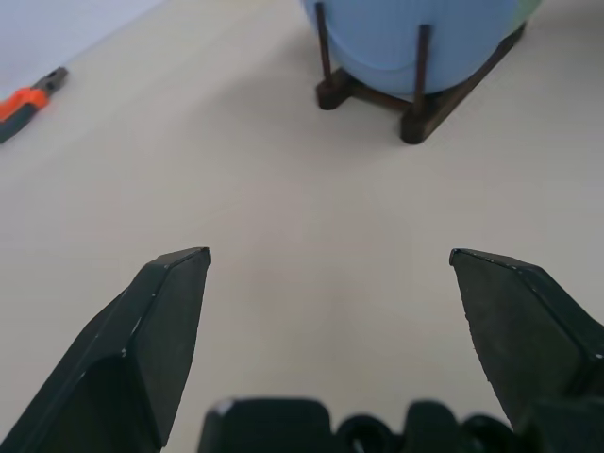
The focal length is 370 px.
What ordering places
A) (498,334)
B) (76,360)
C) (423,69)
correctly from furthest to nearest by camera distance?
(423,69)
(498,334)
(76,360)

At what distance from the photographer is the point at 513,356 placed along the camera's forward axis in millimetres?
75

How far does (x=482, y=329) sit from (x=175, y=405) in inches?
2.77

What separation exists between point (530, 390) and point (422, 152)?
24.4 centimetres

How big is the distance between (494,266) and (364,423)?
4.7 centimetres

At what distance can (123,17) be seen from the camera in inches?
21.61

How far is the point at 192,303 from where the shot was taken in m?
0.089

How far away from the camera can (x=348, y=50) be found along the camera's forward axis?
294mm

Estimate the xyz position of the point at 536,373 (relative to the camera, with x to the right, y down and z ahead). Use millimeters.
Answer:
(43, 27, 68)

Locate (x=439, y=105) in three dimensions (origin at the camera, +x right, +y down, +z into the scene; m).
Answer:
(0.107, -0.096, 0.289)

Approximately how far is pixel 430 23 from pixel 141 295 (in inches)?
9.83

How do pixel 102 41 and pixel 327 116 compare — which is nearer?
pixel 327 116

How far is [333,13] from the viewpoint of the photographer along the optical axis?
0.280 meters

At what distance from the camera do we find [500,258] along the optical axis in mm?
86

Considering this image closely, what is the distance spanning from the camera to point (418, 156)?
0.289 metres

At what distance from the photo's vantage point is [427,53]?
0.253 metres

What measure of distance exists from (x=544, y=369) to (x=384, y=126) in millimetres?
271

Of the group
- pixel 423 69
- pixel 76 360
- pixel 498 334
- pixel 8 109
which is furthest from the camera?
pixel 8 109

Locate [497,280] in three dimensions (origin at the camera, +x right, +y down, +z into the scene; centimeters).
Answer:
(4.3, 1.2, 8.2)

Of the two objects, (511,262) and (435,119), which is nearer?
(511,262)

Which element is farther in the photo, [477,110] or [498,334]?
[477,110]

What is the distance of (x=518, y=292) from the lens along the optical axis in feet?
0.243

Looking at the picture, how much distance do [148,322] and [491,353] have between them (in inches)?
2.86
